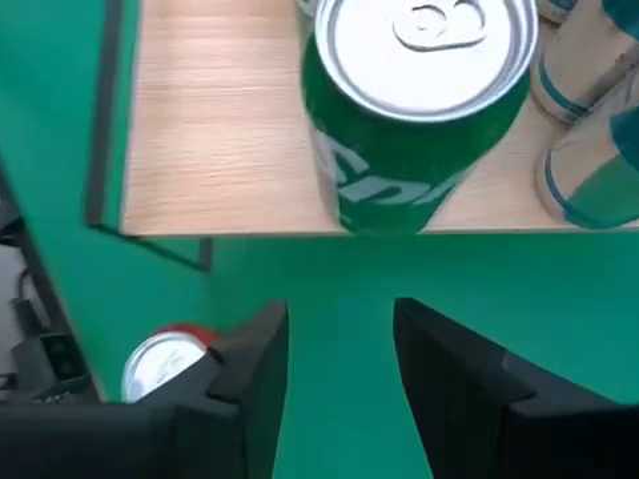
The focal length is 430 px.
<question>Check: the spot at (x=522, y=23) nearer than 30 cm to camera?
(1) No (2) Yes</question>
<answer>(2)</answer>
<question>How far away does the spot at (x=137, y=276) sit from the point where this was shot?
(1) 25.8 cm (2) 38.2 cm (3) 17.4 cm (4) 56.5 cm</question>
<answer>(2)</answer>
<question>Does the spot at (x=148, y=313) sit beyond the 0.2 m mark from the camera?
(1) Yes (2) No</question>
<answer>(1)</answer>
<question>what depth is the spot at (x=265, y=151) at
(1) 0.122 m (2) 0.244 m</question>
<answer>(2)</answer>
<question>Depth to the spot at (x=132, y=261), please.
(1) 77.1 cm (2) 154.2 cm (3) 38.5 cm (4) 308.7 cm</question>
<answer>(3)</answer>
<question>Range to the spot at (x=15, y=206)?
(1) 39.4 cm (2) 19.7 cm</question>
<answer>(1)</answer>
